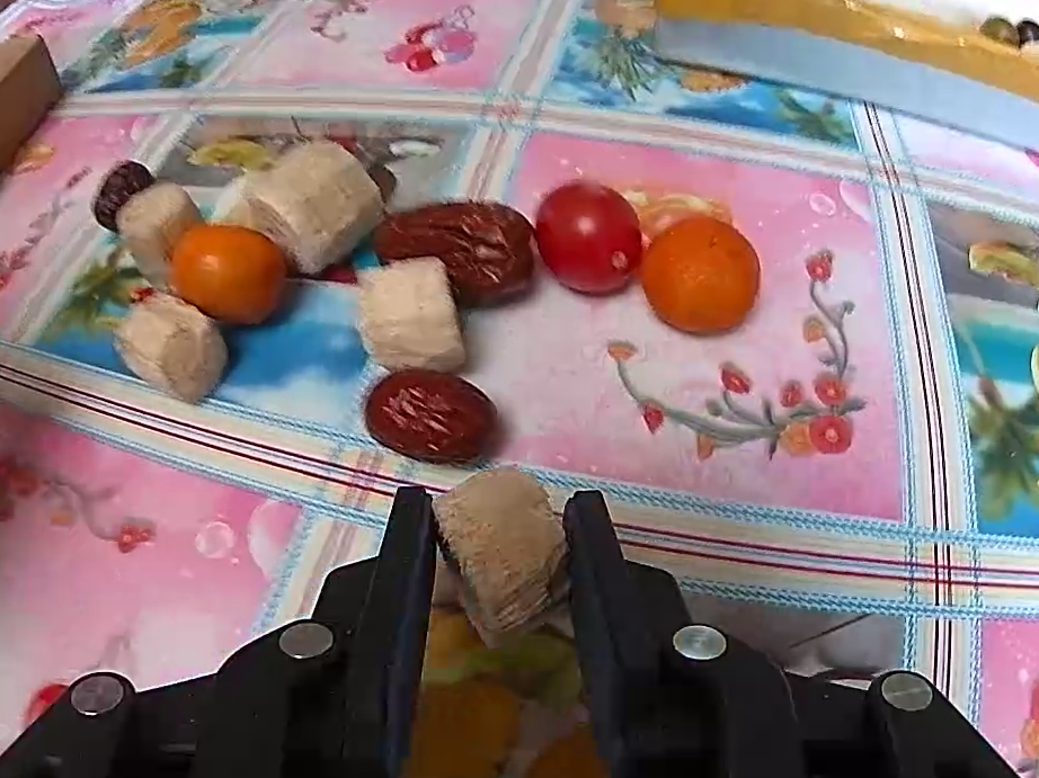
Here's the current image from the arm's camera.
- With a depth crop keeping only points closer than some threshold, which of the smaller beige chunk seen at column 502, row 553 or the tomato seen at column 588, row 238 could be kept while the other is removed?
- The smaller beige chunk
- In a photo editor, should I drag the smaller beige chunk seen at column 502, row 553 right or left to bring it horizontally closer to the mandarin seen at column 225, row 271?
- Left
- Which side of the image is free of the mandarin seen at column 225, row 271, right or left?
- Right
- Sorting items by how far they are from the camera, farthest first, does the mandarin seen at column 225, row 271 come after the smaller beige chunk seen at column 502, row 553?
- No
